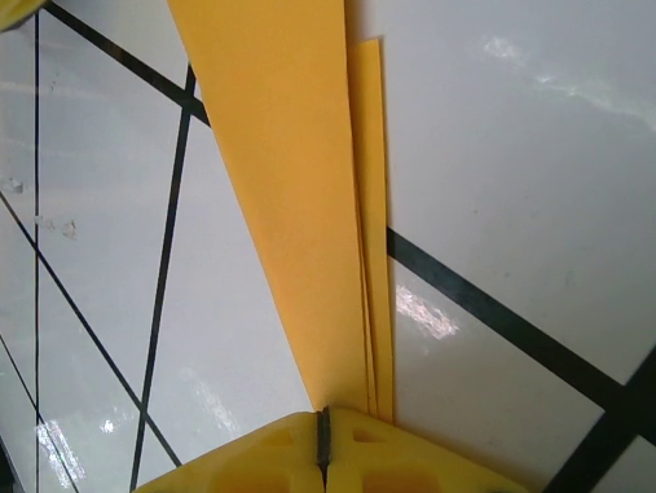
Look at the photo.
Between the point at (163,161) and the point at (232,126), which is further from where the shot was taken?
The point at (163,161).

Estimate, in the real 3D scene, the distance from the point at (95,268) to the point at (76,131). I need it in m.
0.045 m.

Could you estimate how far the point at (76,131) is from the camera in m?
0.162 m.

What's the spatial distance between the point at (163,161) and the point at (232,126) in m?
0.035 m.

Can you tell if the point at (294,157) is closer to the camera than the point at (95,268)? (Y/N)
Y.

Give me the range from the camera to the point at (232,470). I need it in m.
0.070 m.

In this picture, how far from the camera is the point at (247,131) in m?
0.096 m.

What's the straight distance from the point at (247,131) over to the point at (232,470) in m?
0.059 m.

